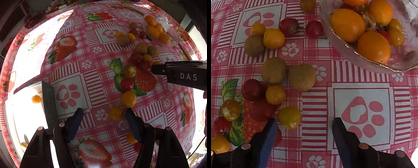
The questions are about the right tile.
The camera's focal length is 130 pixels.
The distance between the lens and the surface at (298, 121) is 116 millimeters.
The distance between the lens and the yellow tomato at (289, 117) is 113 millimeters.
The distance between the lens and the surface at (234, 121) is 127 millimeters.
